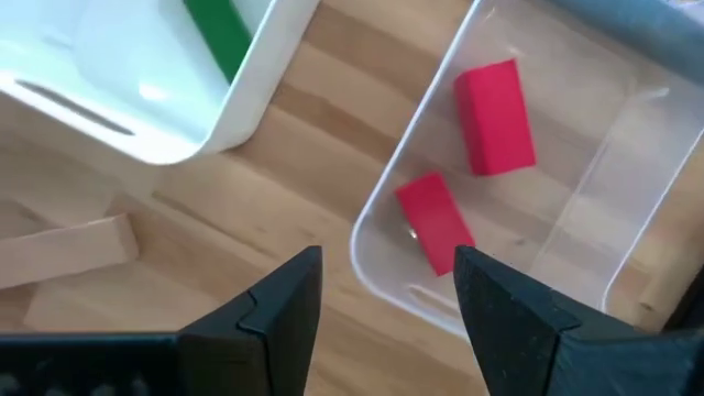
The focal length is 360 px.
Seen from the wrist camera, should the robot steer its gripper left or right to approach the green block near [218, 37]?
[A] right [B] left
B

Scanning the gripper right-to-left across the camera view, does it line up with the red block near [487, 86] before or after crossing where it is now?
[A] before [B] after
A

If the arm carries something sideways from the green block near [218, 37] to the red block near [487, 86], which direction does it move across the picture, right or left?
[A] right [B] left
A

